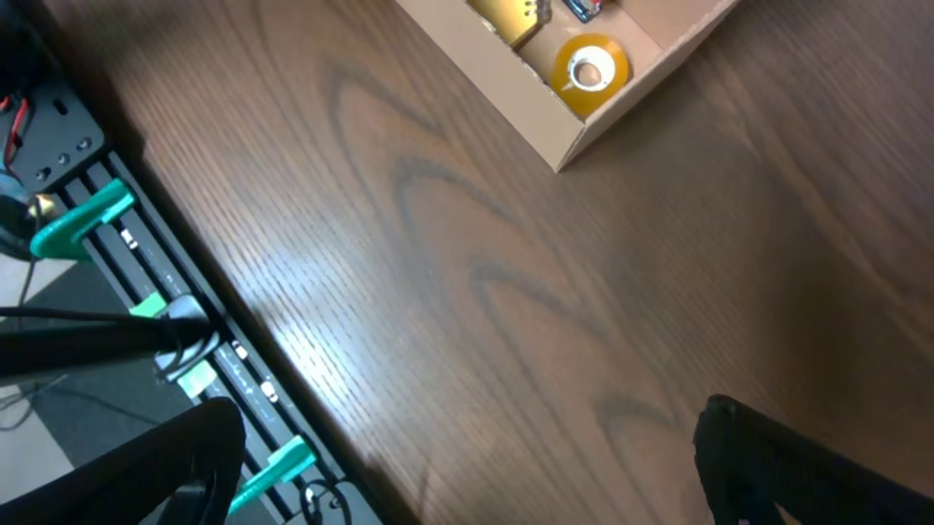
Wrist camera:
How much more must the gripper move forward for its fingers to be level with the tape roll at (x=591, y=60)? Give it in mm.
318 mm
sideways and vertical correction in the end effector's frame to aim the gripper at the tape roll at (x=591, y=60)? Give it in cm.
right 9.6 cm, then up 6.1 cm
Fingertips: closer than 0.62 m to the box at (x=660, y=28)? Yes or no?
yes
